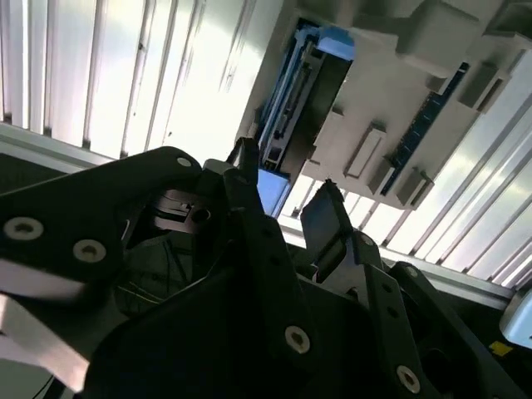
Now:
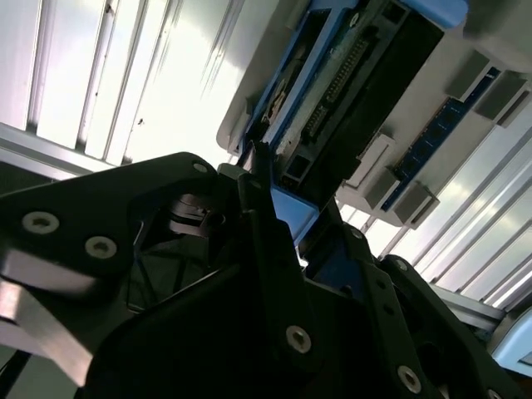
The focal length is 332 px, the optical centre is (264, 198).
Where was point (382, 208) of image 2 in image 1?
[382, 192]
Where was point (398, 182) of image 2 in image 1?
[393, 169]
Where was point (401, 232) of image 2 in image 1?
[405, 214]
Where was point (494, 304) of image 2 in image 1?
[502, 283]
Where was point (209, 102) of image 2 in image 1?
[224, 113]
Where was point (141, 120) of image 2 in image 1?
[170, 133]
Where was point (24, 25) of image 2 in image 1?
[79, 66]
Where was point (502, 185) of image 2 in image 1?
[496, 166]
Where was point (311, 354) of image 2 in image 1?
on the gripper
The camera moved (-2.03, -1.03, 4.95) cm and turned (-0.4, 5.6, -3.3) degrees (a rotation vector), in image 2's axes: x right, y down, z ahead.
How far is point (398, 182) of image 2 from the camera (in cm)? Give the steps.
In image 1: (393, 169)
Lens distortion: small
Without the rotation = (393, 169) rotated by (0.4, -5.6, 3.3) degrees = (358, 174)
Parallax in x = 358 - 398 = -40 px
Pixels from centre = 358 - 264 = 94 px
Depth = (focal length * move right - pixels from centre * move ahead) / parallax = (332 * (-2.03) - 94 * 4.95) / (-40) = (-673.96 - 465.3) / (-40) = -1139.26 / (-40) = 28.5 cm
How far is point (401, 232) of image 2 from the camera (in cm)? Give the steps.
In image 1: (405, 214)
Lens distortion: small
Without the rotation = (405, 214) rotated by (0.4, -5.6, 3.3) degrees = (367, 218)
Parallax in x = 367 - 401 = -34 px
Pixels from centre = 367 - 264 = 103 px
Depth = (focal length * move right - pixels from centre * move ahead) / parallax = (332 * (-2.03) - 103 * 4.95) / (-34) = (-673.96 - 509.85) / (-34) = -1183.81 / (-34) = 34.8 cm
